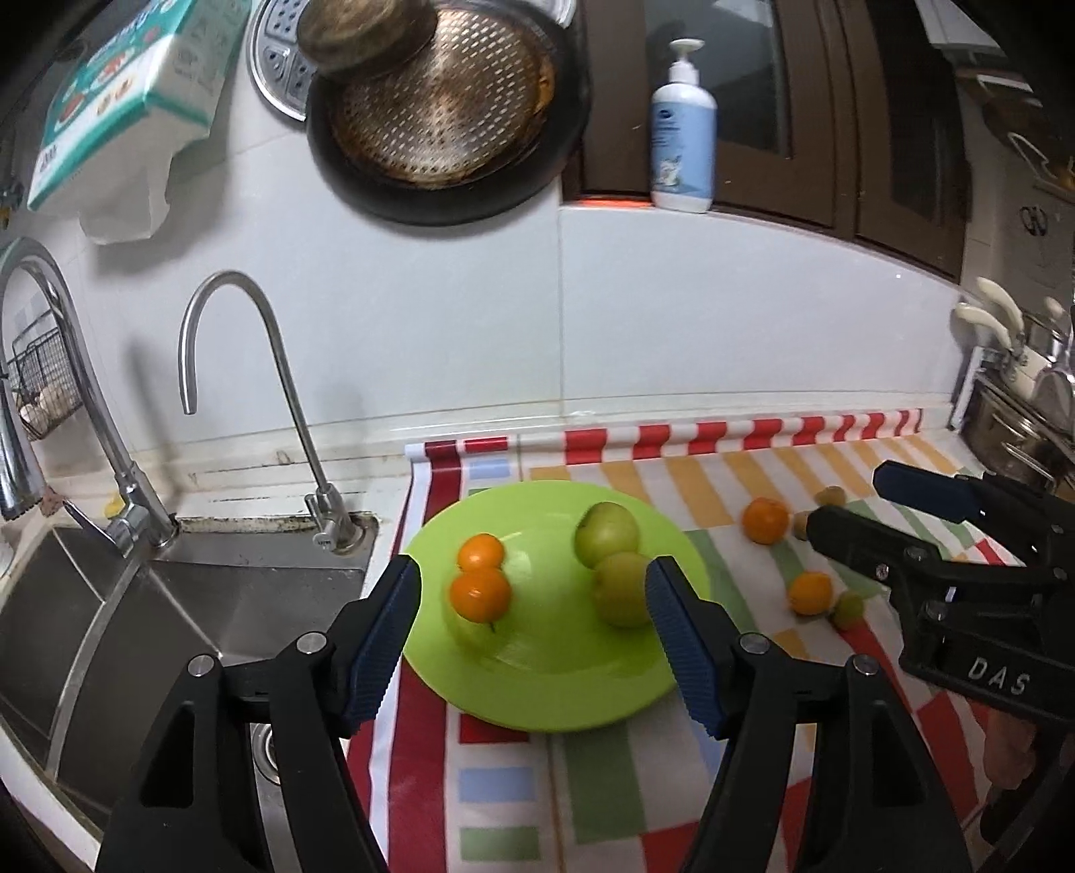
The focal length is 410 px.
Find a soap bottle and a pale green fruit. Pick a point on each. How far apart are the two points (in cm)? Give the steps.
Soap bottle: pixel (684, 165), depth: about 28.5 cm
Pale green fruit: pixel (606, 532), depth: about 27.4 cm
Difference in the image plane: about 32.5 cm
Depth difference = 28.5 - 27.4 = 1.1 cm
Straight-line distance = sqrt(difference in the image plane^2 + depth difference^2) = sqrt(32.5^2 + 1.1^2) = 32.5 cm
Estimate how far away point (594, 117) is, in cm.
30.2
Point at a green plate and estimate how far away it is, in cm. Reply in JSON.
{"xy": [550, 668], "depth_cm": 22.9}
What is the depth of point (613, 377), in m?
0.393
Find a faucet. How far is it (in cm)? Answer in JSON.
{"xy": [337, 534], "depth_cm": 32.2}
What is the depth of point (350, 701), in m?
0.063
